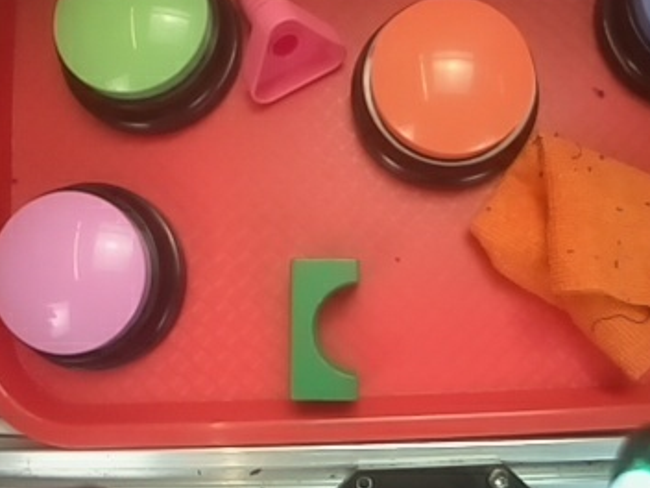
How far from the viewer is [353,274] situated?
25.7 cm

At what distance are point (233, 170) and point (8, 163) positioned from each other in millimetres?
109

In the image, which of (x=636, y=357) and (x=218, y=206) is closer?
(x=636, y=357)

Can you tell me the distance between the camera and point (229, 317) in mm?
287

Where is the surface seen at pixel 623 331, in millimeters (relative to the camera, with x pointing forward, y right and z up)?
(248, 127, -37)

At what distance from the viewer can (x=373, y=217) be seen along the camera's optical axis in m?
0.29

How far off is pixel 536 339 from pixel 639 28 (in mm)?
150

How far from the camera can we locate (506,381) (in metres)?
0.28

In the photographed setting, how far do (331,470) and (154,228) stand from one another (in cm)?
13.5

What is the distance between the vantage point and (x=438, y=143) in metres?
0.26

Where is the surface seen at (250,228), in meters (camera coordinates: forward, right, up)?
(0.292, -0.035, 0.007)

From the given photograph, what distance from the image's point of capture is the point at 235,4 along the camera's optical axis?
0.31m

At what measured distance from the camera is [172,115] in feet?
0.95

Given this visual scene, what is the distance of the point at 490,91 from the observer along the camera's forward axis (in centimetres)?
25.8

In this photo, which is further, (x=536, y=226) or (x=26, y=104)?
(x=26, y=104)

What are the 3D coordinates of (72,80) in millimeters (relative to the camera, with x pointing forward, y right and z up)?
(285, -113, 73)

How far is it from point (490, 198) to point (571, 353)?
0.272 ft

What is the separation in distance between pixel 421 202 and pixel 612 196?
85mm

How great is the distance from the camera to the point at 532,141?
0.920 feet

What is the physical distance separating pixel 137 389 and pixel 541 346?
19.1cm
